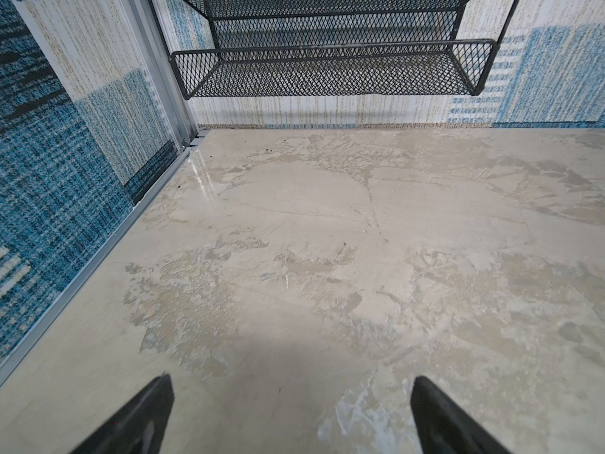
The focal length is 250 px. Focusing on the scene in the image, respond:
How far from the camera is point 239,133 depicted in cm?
40.9

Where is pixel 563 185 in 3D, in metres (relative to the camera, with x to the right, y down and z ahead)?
(0.271, -0.040, 0.275)

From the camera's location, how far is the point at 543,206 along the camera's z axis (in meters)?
0.26

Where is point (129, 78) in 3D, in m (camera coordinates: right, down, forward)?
(-0.247, -0.197, 0.346)

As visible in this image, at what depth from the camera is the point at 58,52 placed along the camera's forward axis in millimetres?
255

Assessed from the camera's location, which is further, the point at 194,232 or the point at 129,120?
the point at 129,120

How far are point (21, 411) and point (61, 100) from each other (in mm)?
274

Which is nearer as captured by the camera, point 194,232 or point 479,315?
point 479,315

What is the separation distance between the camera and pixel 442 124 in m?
0.40

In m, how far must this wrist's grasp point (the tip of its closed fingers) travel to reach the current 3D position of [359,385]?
0.09

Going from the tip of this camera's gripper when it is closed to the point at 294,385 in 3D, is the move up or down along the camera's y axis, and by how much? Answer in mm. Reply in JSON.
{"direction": "down", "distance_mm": 46}

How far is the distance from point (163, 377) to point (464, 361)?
176 mm

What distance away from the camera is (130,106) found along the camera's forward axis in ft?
1.15

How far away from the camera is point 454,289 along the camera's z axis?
0.20 m

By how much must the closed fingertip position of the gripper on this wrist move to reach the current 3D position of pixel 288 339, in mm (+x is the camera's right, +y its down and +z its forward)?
(-6, 27, 89)

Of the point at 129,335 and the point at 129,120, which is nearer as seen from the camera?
the point at 129,335

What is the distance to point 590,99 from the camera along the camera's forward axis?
36.2cm

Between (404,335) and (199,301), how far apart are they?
15.9 centimetres

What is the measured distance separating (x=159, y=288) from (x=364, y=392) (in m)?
0.18

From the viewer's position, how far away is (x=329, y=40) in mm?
346

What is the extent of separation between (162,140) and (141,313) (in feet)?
1.04

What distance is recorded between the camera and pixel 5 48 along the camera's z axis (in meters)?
0.21

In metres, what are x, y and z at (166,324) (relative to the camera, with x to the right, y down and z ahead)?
(-0.107, 0.071, 0.197)

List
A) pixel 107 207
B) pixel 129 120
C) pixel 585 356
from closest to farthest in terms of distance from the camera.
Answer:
1. pixel 585 356
2. pixel 107 207
3. pixel 129 120

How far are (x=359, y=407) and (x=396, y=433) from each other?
0.071ft

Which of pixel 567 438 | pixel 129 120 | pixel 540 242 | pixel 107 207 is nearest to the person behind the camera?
pixel 567 438

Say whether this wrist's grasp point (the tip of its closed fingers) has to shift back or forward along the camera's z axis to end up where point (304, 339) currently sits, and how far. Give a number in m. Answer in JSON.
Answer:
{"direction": "forward", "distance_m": 0.088}
